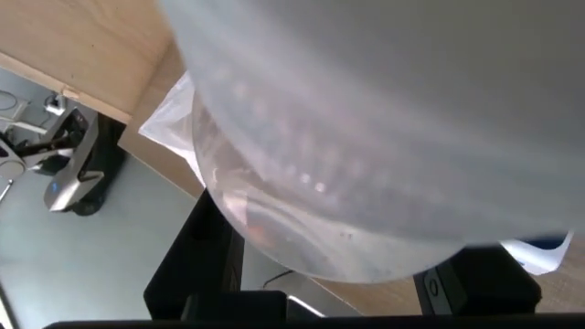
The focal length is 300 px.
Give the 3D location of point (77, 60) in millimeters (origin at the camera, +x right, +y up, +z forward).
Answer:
(-380, 182, 524)

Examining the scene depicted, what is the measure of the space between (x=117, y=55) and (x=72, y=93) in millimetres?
107

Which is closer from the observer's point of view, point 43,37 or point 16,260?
point 43,37

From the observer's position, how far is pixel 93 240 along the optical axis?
1647mm

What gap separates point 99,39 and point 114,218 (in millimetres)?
1381

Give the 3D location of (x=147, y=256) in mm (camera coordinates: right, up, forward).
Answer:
(-707, -457, 1458)

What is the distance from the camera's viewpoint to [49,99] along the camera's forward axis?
6.759ft

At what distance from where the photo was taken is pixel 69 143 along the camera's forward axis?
1.582 meters

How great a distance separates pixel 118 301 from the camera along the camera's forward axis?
4.707ft

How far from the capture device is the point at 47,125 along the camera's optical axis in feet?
6.492

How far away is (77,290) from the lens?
5.151 ft

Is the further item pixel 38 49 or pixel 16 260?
pixel 16 260

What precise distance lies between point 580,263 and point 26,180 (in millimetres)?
2895

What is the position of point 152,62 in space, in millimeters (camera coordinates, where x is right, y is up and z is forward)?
(-288, 209, 614)

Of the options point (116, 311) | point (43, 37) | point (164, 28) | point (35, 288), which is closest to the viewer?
point (43, 37)

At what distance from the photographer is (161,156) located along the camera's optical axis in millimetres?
531

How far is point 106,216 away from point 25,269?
2.287ft

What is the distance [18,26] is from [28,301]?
1925mm

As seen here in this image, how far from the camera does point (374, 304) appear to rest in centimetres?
30.4

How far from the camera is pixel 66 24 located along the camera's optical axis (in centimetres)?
49.1

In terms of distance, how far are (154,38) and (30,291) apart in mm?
1948

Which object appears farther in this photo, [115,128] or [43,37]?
[115,128]

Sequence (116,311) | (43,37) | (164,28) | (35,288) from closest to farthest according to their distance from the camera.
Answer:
(43,37)
(164,28)
(116,311)
(35,288)
